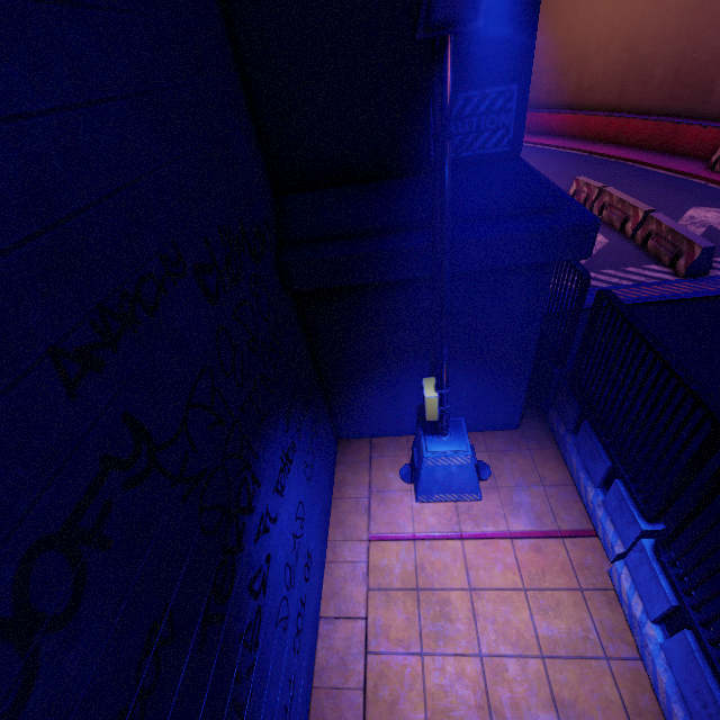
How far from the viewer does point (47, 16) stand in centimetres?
162

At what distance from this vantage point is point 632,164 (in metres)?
16.9

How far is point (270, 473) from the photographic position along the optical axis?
3.66m

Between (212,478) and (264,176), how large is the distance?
11.2ft

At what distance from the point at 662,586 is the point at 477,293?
12.5ft

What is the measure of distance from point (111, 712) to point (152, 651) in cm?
28

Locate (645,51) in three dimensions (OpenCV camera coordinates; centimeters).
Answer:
(1365, -1478, 1723)

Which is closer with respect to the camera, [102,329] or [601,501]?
[102,329]

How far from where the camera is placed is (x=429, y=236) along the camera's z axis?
164 inches

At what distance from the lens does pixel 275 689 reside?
3.35 metres

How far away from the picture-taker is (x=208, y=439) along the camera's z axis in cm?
261

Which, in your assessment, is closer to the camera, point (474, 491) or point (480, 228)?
point (480, 228)

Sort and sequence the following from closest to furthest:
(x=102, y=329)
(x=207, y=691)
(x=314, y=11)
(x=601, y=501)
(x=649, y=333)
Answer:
(x=102, y=329) → (x=207, y=691) → (x=314, y=11) → (x=649, y=333) → (x=601, y=501)

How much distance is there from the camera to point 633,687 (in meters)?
3.95

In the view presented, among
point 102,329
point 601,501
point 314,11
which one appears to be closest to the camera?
point 102,329

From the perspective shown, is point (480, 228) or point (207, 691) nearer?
point (207, 691)

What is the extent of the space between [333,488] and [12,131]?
5.88 metres

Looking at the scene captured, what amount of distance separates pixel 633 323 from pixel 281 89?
15.5 feet

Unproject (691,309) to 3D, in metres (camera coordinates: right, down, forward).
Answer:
(8.02, -1.21, 8.72)

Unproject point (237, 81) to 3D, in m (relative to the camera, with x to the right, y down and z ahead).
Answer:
(-1.24, -2.83, 3.66)

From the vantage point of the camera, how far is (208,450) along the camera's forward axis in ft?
8.50

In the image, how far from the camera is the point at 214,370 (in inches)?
109

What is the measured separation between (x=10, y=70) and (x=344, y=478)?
6.06 metres
